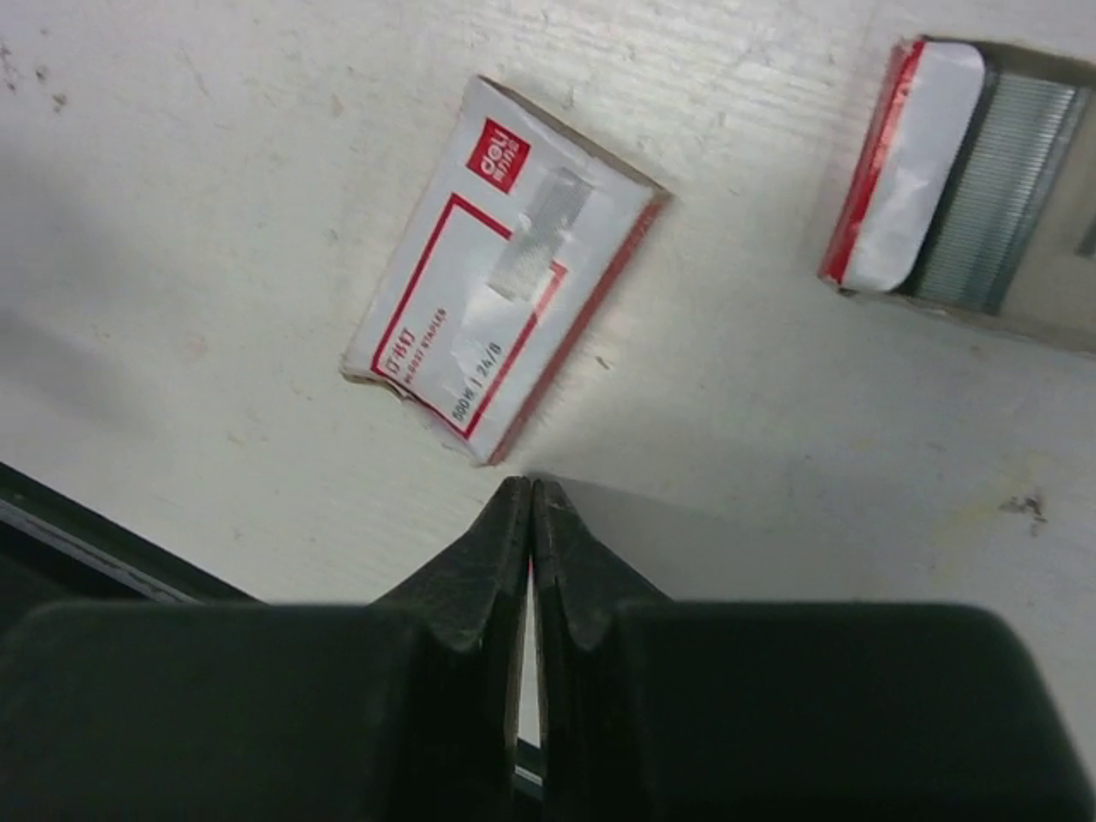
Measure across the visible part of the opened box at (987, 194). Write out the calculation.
Real size ≈ 4.0 cm
Opposite edges: (955, 317), (1025, 49)
Apparent size = √((1025 − 955)² + (317 − 49)²) = 277 px
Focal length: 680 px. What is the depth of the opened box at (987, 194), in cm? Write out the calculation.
Distance from the camera = focal length × real size ÷ apparent size = 680 × 4.0 ÷ 277 = 9.8 cm
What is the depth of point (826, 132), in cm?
11.3
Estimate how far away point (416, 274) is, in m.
0.133
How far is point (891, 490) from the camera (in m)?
0.126
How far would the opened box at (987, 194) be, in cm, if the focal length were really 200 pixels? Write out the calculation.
Distance from the camera = focal length × real size ÷ apparent size = 200 × 4.0 ÷ 277 = 2.9 cm
